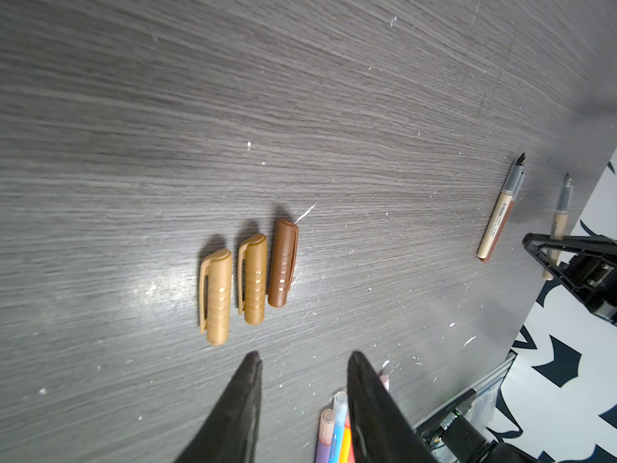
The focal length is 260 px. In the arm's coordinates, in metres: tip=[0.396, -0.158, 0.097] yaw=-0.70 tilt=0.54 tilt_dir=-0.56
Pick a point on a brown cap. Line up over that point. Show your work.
Brown cap: at (253, 248)
Spot straight below the gripper: (235, 268)
Offset right in the image ≈ 0.010 m
Offset up in the image ≈ 0.013 m
Image right, in the arm's axes = (cos(yaw), sin(yaw)) = (cos(-0.70), sin(-0.70)) = (0.765, -0.644)
Image up, in the arm's axes = (-sin(yaw), cos(yaw)) = (0.644, 0.765)
Move = offset right · image right + offset up · image up = 0.010 · (0.765, -0.644) + 0.013 · (0.644, 0.765) = (0.016, 0.004) m
Target = tip + move = (0.396, -0.158) + (0.016, 0.004) = (0.412, -0.154) m
Distance to move = √(0.016² + 0.004²) = 0.016 m
Lined up before moving (within 0.02 m)? 0.016 < 0.02, so yes
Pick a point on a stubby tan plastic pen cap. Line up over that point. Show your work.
Stubby tan plastic pen cap: at (214, 278)
Spot straight below the gripper: (235, 268)
Offset right in the image ≈ -0.013 m
Offset up in the image ≈ 0.000 m
Image right, in the arm's axes = (cos(yaw), sin(yaw)) = (cos(-0.70), sin(-0.70)) = (0.765, -0.644)
Image up, in the arm's axes = (-sin(yaw), cos(yaw)) = (0.644, 0.765)
Move = offset right · image right + offset up · image up = -0.013 · (0.765, -0.644) + 0.000 · (0.644, 0.765) = (-0.010, 0.008) m
Target = tip + move = (0.396, -0.158) + (-0.010, 0.008) = (0.386, -0.150) m
Distance to move = √((-0.010)² + 0.008²) = 0.013 m
Lined up before moving (within 0.02 m)? 0.013 < 0.02, so yes
